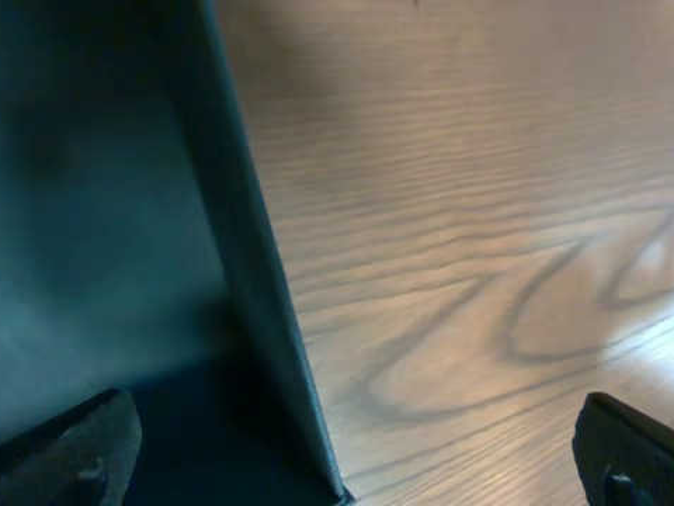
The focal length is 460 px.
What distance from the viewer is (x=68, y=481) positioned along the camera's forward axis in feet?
0.251

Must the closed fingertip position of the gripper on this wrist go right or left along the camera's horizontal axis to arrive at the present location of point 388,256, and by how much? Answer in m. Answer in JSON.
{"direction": "right", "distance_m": 0.022}

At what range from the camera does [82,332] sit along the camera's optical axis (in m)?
0.169

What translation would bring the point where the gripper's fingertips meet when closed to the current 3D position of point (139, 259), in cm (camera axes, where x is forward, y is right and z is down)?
(8.0, -7.7, -3.1)

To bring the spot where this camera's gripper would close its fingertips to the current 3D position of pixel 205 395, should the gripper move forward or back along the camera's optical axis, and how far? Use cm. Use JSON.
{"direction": "forward", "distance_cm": 9.5}

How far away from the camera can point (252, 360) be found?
0.647ft

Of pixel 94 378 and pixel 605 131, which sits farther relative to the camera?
pixel 605 131

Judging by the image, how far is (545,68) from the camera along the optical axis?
25.7 centimetres

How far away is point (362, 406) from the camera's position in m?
0.224

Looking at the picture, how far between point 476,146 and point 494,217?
4.0 cm

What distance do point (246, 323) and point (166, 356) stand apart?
1.31 inches

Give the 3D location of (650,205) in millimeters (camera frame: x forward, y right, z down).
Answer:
(312, 222, -33)

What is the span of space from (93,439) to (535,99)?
0.263m

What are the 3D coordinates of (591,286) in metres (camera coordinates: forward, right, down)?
(0.292, 0.167, 0.022)

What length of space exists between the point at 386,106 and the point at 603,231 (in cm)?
17.9

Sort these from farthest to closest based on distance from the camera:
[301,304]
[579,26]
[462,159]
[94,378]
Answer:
[579,26] → [462,159] → [301,304] → [94,378]

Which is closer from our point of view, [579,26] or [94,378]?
[94,378]

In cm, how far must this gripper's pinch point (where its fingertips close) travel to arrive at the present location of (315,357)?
11.7

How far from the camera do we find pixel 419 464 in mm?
242

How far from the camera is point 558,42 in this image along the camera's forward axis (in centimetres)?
26.0

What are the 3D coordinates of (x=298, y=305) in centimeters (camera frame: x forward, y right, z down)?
(20.5, -1.7, 2.3)

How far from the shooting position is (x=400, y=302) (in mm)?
228

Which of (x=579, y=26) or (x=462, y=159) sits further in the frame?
(x=579, y=26)

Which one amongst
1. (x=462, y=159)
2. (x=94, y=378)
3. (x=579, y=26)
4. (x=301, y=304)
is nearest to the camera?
(x=94, y=378)

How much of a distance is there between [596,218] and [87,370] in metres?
0.293

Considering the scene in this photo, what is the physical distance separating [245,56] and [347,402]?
0.161 meters

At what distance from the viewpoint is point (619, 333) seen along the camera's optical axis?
310 millimetres
